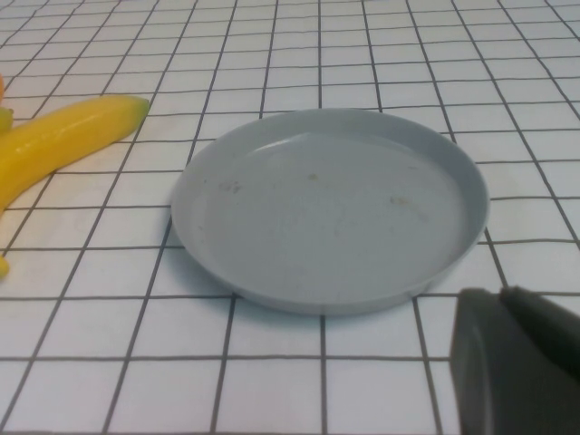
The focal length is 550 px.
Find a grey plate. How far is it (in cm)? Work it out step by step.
Position in the image: (327, 210)
Endpoints: (172, 212), (487, 212)
Span in the image = 487 - 172 = 315 px
True span: about 18.2 cm
Distance = focal length * true span / span in the image = 550 * 18.2 / 315 = 31.8 cm
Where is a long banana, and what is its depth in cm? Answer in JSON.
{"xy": [53, 140], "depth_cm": 38.0}
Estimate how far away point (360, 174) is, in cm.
37.1
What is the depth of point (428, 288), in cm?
29.2
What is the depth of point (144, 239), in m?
0.337
